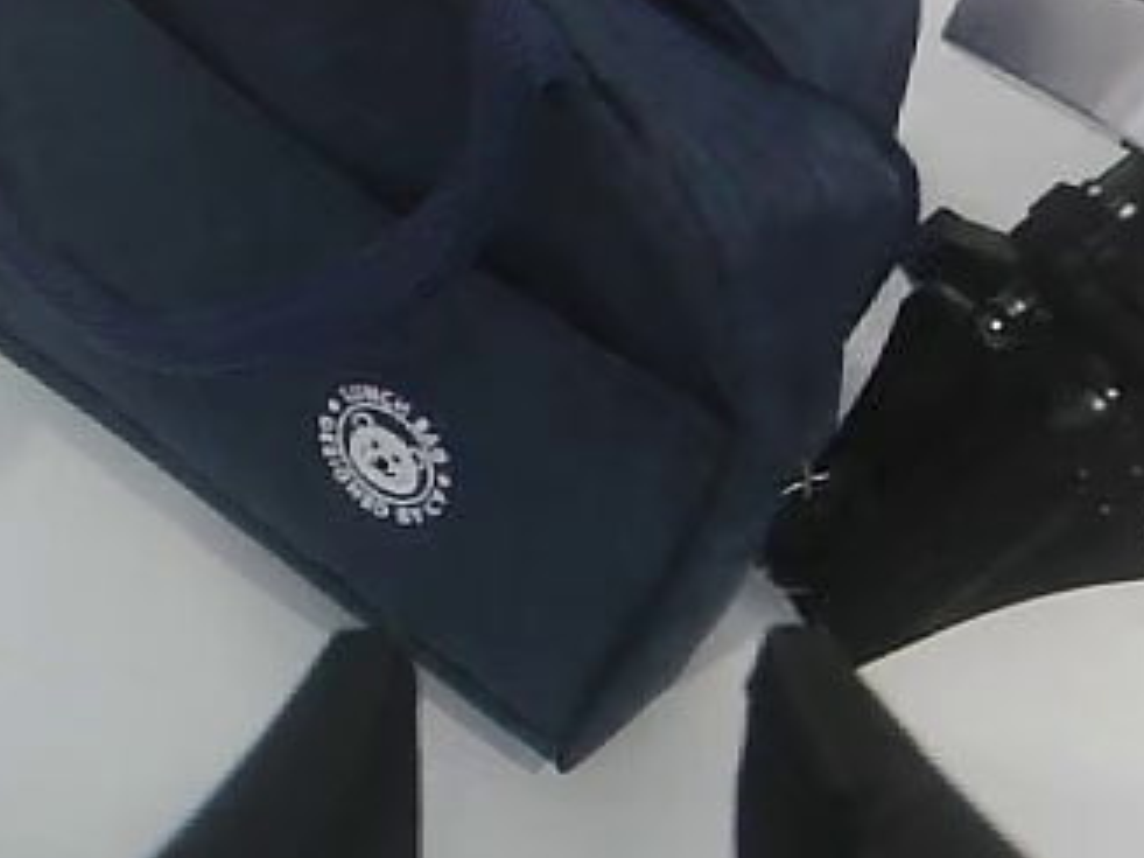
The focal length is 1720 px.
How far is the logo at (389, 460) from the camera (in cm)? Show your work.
Physical size: about 3.5 cm
Edge pixels: (328, 399), (442, 513)
Size in pixels = sqrt((442 - 328)^2 + (513 - 399)^2) = 161 px
Distance = focal length * physical size / size in pixels = 1720 * 3.5 / 161 = 37.4 cm
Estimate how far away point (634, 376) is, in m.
0.325
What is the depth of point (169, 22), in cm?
35.5
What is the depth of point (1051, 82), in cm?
34.6
